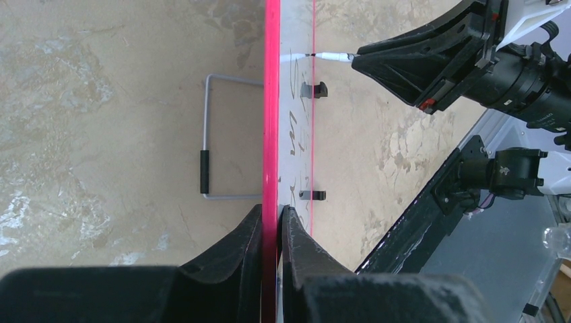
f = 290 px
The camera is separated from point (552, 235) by 82 cm.
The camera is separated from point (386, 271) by 51 cm.
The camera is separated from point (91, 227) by 30 cm.
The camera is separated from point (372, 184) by 50 cm.
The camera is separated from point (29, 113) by 27 cm.
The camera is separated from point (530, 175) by 47 cm.
